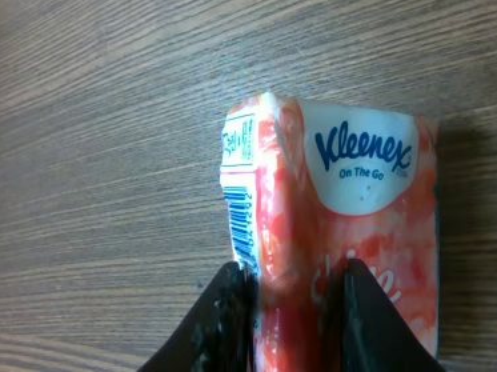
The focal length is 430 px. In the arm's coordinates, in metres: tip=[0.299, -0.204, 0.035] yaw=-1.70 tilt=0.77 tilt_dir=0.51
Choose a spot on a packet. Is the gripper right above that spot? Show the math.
Packet: at (329, 176)
Spot straight below the gripper: (292, 285)
Offset right in the picture ≈ 0.011 m
Offset up in the picture ≈ 0.024 m
Picture right, in the arm's axes = (cos(yaw), sin(yaw)) = (cos(-1.70), sin(-1.70)) = (-0.129, -0.992)
Picture up, in the arm's axes = (-sin(yaw), cos(yaw)) = (0.992, -0.129)
Move = offset right × picture right + offset up × picture up = 0.011 × (-0.129, -0.992) + 0.024 × (0.992, -0.129) = (0.022, -0.014) m
Target = tip + move = (0.299, -0.204) + (0.022, -0.014) = (0.321, -0.218) m
Distance to move = √(0.022² + (-0.014)²) = 0.026 m
Lined up (within 0.02 m)? 0.026 ≥ 0.02, so no
